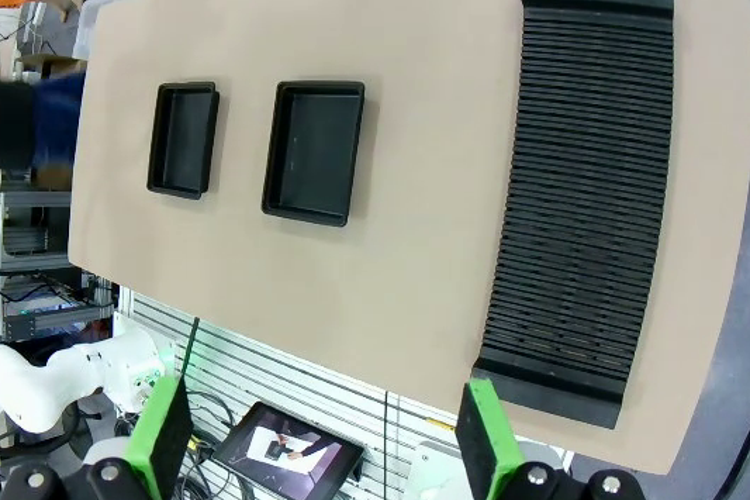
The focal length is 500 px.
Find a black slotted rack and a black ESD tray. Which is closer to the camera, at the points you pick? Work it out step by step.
Black slotted rack: at (580, 233), depth ~ 49.1 cm
Black ESD tray: at (308, 183), depth ~ 70.3 cm
Compare the depths: 49.1 < 70.3
Closer: black slotted rack
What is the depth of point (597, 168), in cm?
47.6
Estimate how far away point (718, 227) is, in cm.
41.8
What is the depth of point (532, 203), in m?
0.519
